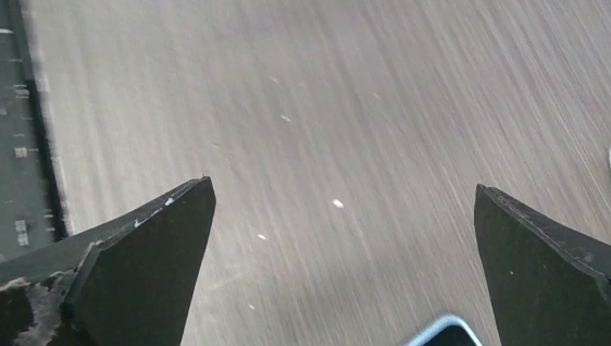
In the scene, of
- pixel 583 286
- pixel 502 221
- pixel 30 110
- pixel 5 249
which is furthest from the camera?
pixel 30 110

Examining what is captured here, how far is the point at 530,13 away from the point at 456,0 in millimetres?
71

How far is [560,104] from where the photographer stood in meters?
0.388

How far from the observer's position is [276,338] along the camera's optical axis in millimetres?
342

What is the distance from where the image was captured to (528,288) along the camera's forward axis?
0.102 m

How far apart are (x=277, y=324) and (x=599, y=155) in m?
0.298

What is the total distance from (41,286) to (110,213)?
30.5cm

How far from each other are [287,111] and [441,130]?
0.128 meters

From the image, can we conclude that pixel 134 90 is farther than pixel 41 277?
Yes

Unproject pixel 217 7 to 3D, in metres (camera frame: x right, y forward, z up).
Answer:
(-0.074, 0.402, 0.143)

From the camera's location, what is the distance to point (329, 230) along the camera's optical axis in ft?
1.182

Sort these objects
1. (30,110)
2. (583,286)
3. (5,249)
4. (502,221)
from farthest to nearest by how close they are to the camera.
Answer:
(30,110), (5,249), (502,221), (583,286)

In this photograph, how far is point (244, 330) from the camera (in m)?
0.343

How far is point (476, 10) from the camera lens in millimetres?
409

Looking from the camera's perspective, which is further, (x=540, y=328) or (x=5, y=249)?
(x=5, y=249)

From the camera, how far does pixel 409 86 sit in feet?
1.278

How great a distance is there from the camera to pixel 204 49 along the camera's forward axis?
39.3 centimetres

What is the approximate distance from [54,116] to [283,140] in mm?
175

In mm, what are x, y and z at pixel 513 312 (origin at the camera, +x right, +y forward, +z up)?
(51, 112, -34)

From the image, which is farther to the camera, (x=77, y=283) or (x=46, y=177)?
(x=46, y=177)

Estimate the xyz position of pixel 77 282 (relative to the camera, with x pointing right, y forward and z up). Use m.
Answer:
(-0.037, 0.083, -0.018)

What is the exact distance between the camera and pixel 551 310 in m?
0.090

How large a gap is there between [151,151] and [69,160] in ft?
0.196
